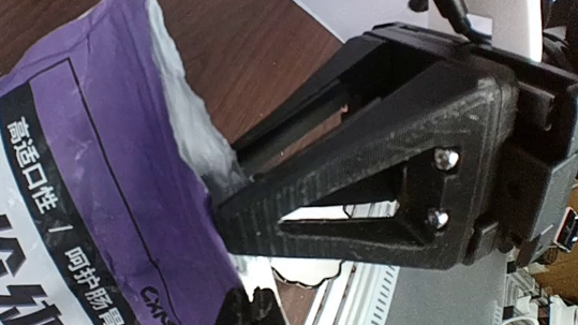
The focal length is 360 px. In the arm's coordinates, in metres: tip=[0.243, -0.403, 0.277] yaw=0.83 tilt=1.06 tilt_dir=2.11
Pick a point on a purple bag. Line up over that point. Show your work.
Purple bag: at (30, 219)
Where the gripper would land: (122, 308)
Gap right in the image ~ -0.067 m
Gap up in the image ~ 0.023 m
Image right, in the arm's axes = (cos(yaw), sin(yaw)) = (cos(0.83), sin(0.83)) = (0.675, 0.738)
Image up, in the arm's axes = (-sin(yaw), cos(yaw)) = (-0.738, 0.675)
Move = gap right * image right + gap up * image up = -0.067 * (0.675, 0.738) + 0.023 * (-0.738, 0.675) = (-0.062, -0.034) m
New position = tip + move = (0.243, -0.403) + (-0.062, -0.034) = (0.181, -0.437) m
Distance to move = sqrt((-0.062)**2 + (-0.034)**2) = 0.071 m
Lined up to begin with (within 0.02 m)? 0.071 >= 0.02, so no
